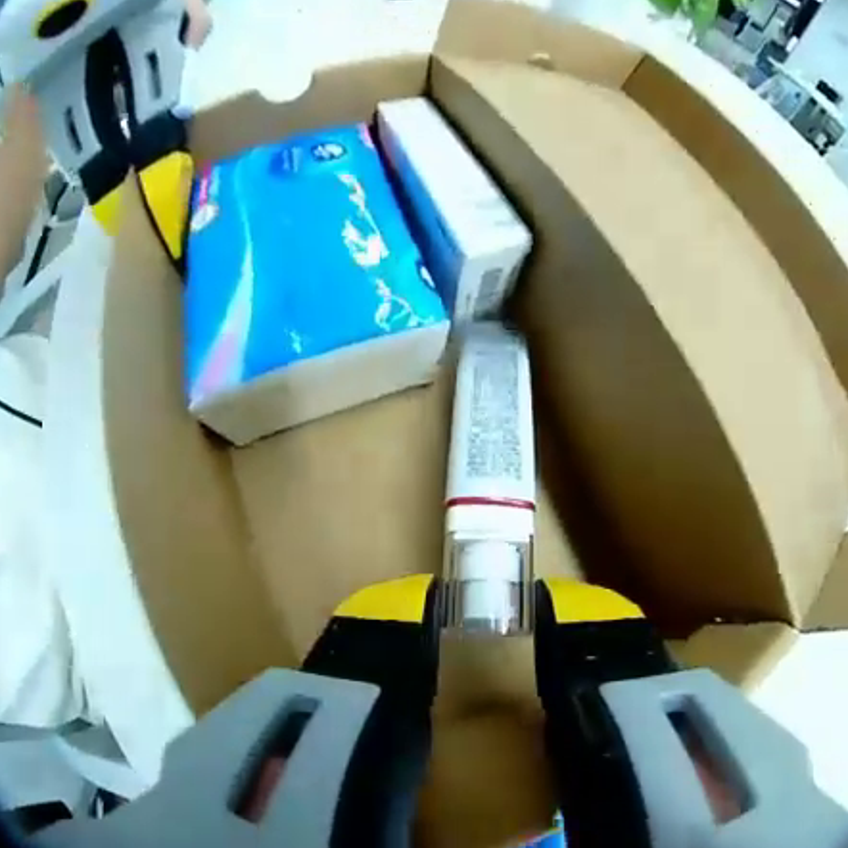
[request] Edge to edge, how wide is the small bottle @ <490, 484>? Report lengths in meters. Roughly is fine. Digits only.
[reply] 0.03
[request] How far is the blue tissue pack @ <315, 311> from the small bottle @ <490, 484>? Report lengths in meters. Roughly is fine. Digits only.
[reply] 0.08
[request] Give me the range from the camera to the white carton @ <472, 235>. Report lengths in meters. Roughly is fine. Digits only.
[reply] 0.14
[request] What depth does the camera see the blue tissue pack @ <315, 311> at? Report lengths in meters. Roughly is fine. Digits only.
[reply] 0.13
[request] I'd like the distance from the camera to the small bottle @ <490, 484>. Report lengths in meters. Roughly is fine. Digits only.
[reply] 0.12
